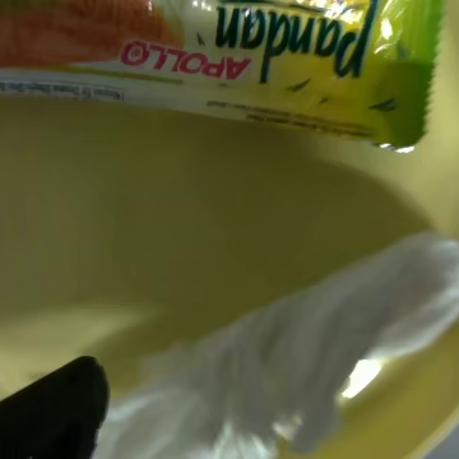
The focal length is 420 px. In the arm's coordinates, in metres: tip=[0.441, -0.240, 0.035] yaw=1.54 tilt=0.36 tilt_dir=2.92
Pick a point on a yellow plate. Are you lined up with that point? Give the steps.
Yellow plate: at (96, 225)
Where the gripper would land: (282, 352)
Error right in the picture ≈ -0.055 m
Error up in the picture ≈ 0.031 m
Picture right, in the arm's axes = (cos(yaw), sin(yaw)) = (cos(1.54), sin(1.54)) = (0.031, 1.000)
Picture up, in the arm's axes = (-sin(yaw), cos(yaw)) = (-1.000, 0.031)
Move = error right × picture right + error up × picture up = -0.055 × (0.031, 1.000) + 0.031 × (-1.000, 0.031) = (-0.033, -0.054) m
New position = tip + move = (0.441, -0.240) + (-0.033, -0.054) = (0.408, -0.294) m
Length of the move = √((-0.033)² + (-0.054)²) = 0.063 m
Lined up (within 0.02 m)? 0.063 ≥ 0.02, so no
